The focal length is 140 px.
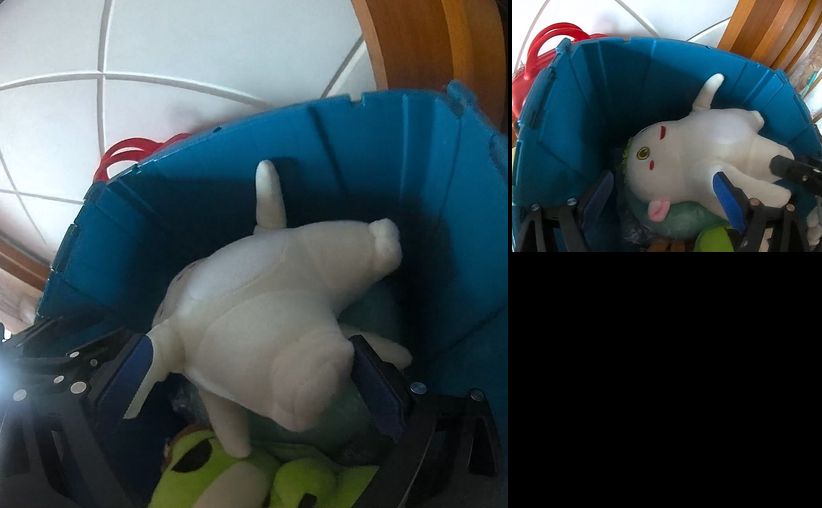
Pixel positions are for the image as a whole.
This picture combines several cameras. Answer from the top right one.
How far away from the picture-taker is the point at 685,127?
0.616 feet

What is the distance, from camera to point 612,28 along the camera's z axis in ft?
1.016

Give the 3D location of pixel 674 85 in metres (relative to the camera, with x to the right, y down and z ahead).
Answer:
(0.012, -0.068, 0.235)

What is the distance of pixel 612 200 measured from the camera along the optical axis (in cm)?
22.4

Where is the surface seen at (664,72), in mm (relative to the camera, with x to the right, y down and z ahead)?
(-3, -83, 210)

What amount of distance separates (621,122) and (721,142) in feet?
0.680

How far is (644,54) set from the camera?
7.09 inches

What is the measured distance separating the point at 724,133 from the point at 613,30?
1.263 feet

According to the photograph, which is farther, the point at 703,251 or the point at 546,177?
the point at 703,251

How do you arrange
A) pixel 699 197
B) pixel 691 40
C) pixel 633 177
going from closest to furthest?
pixel 699 197 → pixel 633 177 → pixel 691 40

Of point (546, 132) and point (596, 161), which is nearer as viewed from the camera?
point (546, 132)

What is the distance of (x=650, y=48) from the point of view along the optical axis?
174 mm

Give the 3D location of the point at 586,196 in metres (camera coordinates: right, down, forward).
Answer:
(-0.052, 0.045, 0.073)

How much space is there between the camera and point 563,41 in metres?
0.118

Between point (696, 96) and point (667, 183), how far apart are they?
17.1 centimetres

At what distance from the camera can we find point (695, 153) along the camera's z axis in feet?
0.526

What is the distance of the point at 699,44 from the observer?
0.187 metres

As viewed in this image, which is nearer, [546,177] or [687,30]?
[546,177]

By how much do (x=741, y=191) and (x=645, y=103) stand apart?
218mm

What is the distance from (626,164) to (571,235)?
0.146 meters

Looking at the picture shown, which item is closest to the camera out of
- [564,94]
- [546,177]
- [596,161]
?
[546,177]

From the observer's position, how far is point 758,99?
282 millimetres

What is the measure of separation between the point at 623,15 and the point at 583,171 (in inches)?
15.04
